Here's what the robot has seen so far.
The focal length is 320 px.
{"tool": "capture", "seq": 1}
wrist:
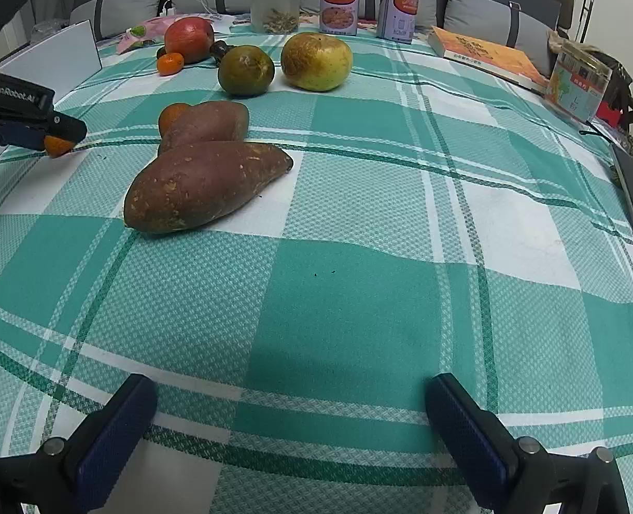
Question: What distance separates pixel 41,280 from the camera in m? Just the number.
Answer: 0.123

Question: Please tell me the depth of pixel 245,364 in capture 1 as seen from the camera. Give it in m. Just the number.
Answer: 0.110

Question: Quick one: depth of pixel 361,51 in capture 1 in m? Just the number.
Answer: 0.373

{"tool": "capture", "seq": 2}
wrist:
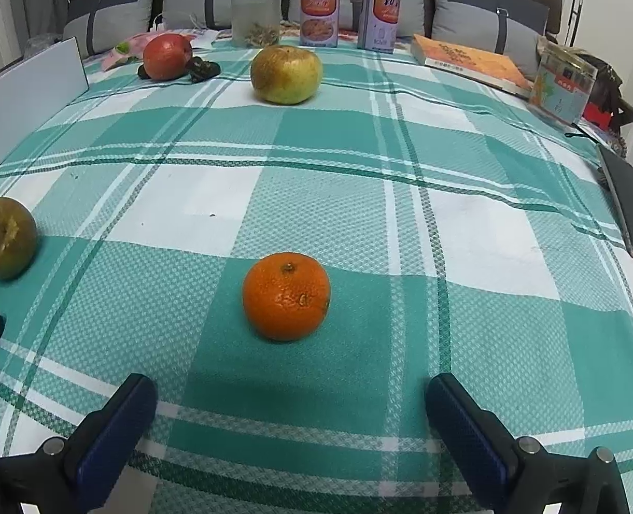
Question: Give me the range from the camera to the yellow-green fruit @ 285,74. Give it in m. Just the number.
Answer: 0.233

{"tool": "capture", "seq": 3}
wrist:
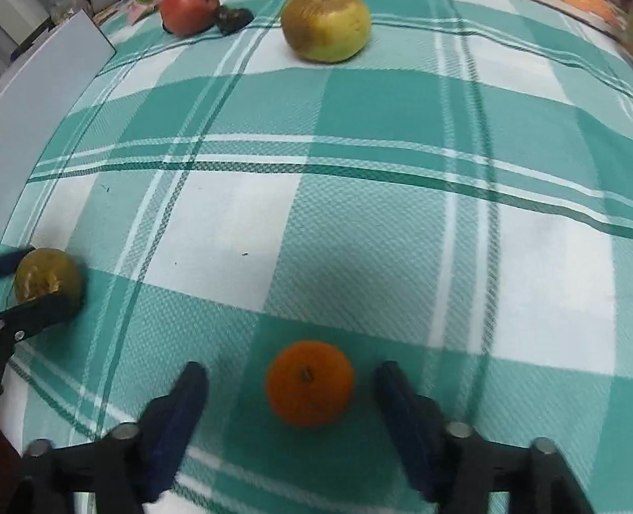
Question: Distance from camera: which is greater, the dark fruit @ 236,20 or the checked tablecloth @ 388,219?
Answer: dark fruit

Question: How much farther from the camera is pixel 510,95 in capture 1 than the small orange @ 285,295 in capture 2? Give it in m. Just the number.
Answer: 0.238

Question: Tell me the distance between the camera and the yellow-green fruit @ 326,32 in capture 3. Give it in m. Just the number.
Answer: 0.170

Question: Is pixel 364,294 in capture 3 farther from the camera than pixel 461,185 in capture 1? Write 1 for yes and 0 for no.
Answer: 0

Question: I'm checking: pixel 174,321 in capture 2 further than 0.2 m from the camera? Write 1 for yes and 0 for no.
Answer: 0

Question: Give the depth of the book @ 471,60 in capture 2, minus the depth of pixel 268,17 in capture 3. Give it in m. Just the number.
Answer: 0.173

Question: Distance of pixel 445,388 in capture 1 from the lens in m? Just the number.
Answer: 0.094

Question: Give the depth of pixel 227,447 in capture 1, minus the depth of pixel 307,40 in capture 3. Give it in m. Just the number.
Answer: -0.089

